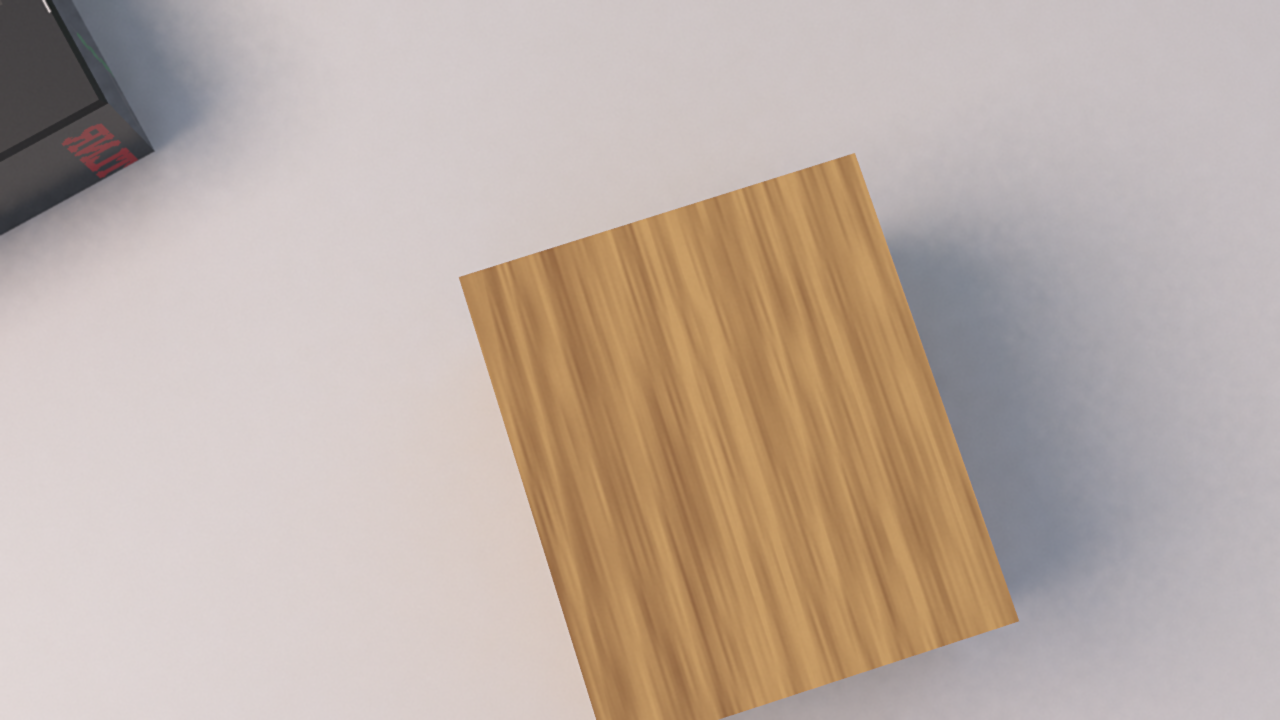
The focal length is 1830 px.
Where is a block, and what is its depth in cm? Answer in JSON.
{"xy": [736, 450], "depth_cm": 21.8}
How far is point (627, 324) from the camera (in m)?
0.221
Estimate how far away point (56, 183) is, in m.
0.262
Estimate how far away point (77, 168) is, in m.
0.261
